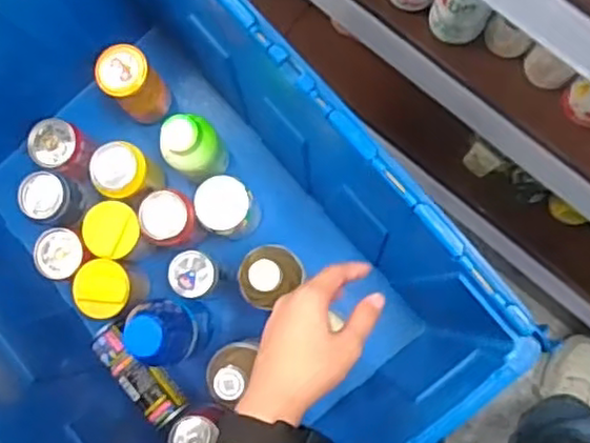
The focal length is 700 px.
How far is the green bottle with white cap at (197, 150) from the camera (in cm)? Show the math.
Edge pixels: (158, 146), (224, 147)
Real size ~ 7.6 cm
Size in pixels = sqrt((224 - 158)**2 + (147 - 146)**2) = 66 px
Depth = focal length * real size / size in pixels = 700 * 7.6 / 66 = 80.6 cm
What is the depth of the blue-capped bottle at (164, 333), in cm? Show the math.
Edge pixels: (120, 330), (209, 330)
Real size ~ 9.5 cm
Size in pixels = 209 - 120 = 89 px
Depth = focal length * real size / size in pixels = 700 * 9.5 / 89 = 74.7 cm
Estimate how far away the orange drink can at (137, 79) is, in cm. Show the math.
Edge pixels: (104, 49), (159, 121)
Real size ~ 10.7 cm
Size in pixels = sqrt((159 - 104)**2 + (121 - 49)**2) = 91 px
Depth = focal length * real size / size in pixels = 700 * 10.7 / 91 = 82.3 cm
